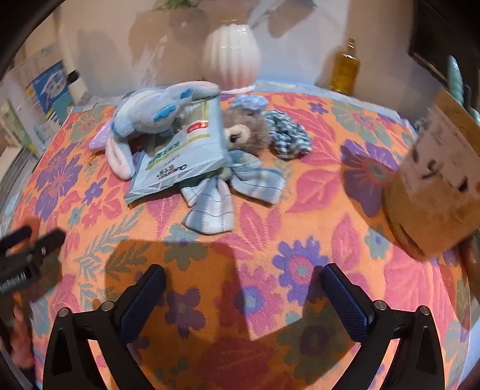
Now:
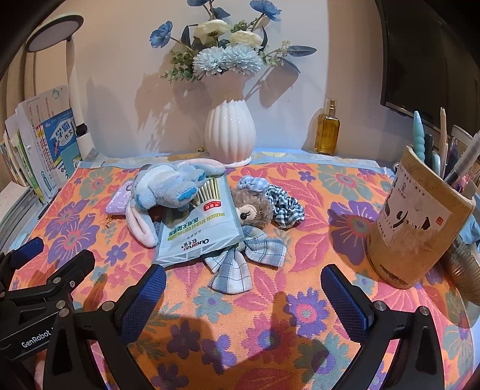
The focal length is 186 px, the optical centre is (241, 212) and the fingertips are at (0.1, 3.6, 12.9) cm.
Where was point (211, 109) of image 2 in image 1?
[209, 34]
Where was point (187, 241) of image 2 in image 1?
[163, 169]
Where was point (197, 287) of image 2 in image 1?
[169, 224]
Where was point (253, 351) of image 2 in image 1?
[227, 313]
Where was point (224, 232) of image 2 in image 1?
[206, 156]
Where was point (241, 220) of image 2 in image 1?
[230, 143]
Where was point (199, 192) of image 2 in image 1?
[186, 115]
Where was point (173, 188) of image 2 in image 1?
[149, 108]
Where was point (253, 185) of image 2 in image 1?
[247, 103]
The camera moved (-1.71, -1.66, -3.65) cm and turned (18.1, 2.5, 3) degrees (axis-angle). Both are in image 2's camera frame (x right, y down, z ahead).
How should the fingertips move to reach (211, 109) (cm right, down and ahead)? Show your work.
Same point in image 1: (209, 34)
Lens distortion: too large to triangulate
Estimated depth ≈ 27.4 cm
Right of the camera ≈ -5.1 cm
Down from the camera ≈ -17.1 cm
Offset = (right, down, depth) - fingertips = (-5.1, -17.1, 27.4) - (0.1, 3.6, 12.9) = (-5.2, -20.7, 14.5) cm
If I closed now, would that point be between the fingertips? no
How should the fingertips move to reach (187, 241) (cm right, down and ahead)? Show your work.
Same point in image 1: (163, 169)
Lens distortion: too large to triangulate
Estimated depth ≈ 17.7 cm
Right of the camera ≈ -5.4 cm
Down from the camera ≈ 3.0 cm
Offset = (right, down, depth) - fingertips = (-5.4, 3.0, 17.7) - (0.1, 3.6, 12.9) = (-5.5, -0.6, 4.8) cm
If I closed now, would that point be between the fingertips? no
